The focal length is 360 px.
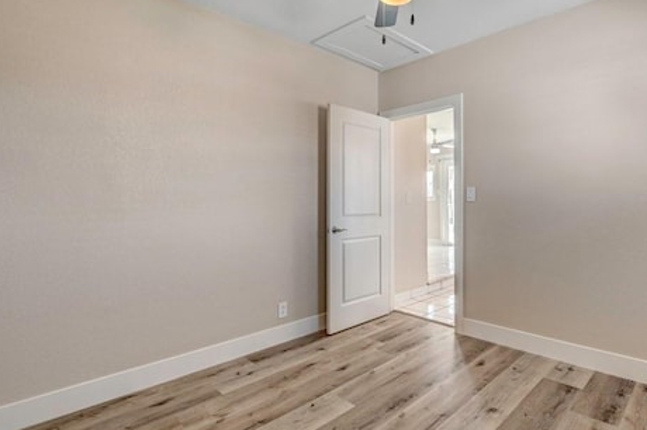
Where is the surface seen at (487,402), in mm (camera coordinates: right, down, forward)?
(976, 1099, 2040)

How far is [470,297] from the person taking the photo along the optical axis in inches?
118

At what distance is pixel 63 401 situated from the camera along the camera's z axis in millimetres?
2303

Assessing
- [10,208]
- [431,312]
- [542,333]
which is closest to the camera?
[10,208]

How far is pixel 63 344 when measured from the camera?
2309 mm

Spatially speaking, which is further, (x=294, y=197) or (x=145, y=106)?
(x=294, y=197)

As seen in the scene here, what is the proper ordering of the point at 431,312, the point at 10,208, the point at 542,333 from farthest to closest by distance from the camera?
the point at 431,312
the point at 542,333
the point at 10,208

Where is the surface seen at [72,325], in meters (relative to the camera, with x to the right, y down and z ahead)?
(-1.40, 0.62, 2.33)

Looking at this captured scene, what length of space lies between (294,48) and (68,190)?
1.97 metres

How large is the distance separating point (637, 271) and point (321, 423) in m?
2.16

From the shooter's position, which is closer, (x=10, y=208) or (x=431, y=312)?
(x=10, y=208)

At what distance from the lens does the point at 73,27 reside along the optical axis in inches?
89.9

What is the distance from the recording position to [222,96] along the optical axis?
9.20 ft

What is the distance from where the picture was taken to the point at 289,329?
10.4 feet

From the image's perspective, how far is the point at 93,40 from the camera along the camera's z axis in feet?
7.66

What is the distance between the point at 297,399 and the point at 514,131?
8.15 feet

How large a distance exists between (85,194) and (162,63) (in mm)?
973

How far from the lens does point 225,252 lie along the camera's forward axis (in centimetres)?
284

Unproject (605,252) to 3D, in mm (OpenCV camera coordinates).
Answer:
(1934, 255, 2215)

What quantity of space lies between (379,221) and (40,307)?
2.53 meters

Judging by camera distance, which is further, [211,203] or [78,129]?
[211,203]

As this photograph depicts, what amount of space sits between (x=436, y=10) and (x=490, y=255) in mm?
1956

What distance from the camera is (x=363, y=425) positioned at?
194 centimetres
